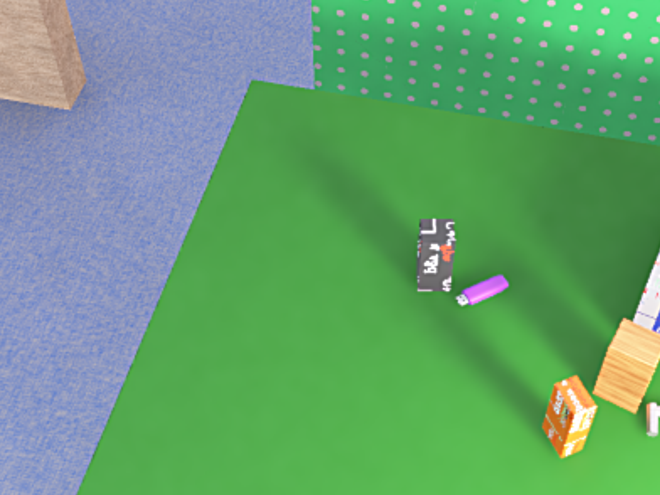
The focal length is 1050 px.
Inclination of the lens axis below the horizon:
52 deg
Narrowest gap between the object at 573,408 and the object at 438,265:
0.129 m
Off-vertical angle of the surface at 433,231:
90 deg
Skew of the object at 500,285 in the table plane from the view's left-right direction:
27 deg
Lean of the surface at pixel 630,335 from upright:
90 deg
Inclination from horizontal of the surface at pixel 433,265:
90 deg
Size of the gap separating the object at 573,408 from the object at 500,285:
0.110 m
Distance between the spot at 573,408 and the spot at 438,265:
0.157 m
